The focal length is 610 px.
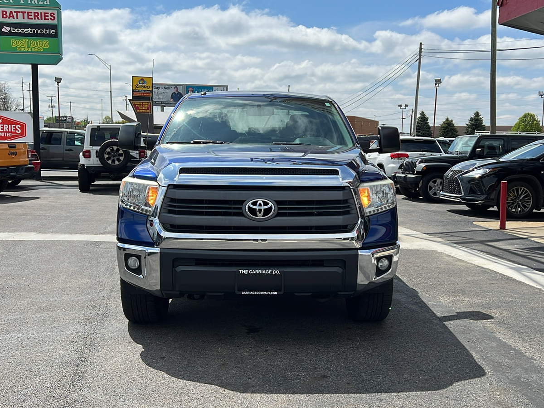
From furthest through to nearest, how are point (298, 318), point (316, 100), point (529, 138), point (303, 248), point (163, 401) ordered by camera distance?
point (529, 138), point (316, 100), point (298, 318), point (303, 248), point (163, 401)

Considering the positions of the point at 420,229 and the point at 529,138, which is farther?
the point at 529,138

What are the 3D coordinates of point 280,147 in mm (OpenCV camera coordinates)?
(68, -453, 4859)

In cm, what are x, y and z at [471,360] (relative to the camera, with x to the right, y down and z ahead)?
(132, 103, 400)

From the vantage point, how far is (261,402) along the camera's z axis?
3.32m

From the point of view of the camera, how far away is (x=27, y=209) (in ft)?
42.0

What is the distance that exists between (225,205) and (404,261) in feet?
13.4

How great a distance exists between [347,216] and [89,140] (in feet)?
50.9

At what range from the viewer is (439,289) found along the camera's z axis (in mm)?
6066

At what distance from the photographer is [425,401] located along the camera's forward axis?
3.34 meters

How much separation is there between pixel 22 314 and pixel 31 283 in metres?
1.15

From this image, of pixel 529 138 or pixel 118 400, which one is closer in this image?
pixel 118 400

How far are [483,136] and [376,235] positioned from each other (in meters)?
13.0

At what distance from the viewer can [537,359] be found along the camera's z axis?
4041 millimetres

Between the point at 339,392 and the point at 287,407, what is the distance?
358 mm

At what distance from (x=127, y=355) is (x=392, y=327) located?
2015mm

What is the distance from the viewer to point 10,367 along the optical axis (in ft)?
12.5

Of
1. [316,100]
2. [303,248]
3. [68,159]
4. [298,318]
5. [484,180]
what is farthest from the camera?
[68,159]

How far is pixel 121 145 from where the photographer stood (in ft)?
19.6

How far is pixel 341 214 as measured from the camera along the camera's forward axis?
3987 mm

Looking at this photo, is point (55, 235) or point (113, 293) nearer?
point (113, 293)

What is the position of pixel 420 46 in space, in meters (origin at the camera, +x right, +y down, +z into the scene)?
(11.08, -11.68, 44.93)

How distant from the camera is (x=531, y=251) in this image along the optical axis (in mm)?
8526
